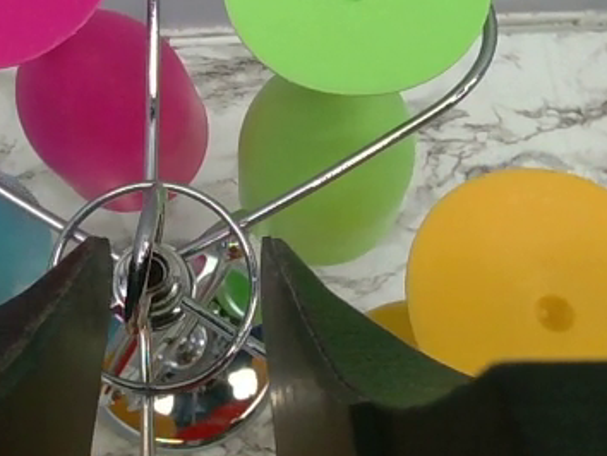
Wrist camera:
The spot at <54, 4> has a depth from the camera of 173 mm.
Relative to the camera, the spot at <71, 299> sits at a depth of 103 mm.
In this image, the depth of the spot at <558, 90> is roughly 580 mm.
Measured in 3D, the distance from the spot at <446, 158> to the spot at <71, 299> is 477 mm.
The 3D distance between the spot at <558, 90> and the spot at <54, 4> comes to 496 mm.
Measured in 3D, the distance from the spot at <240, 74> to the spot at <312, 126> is 311 mm.
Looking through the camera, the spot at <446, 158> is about 551 mm away.
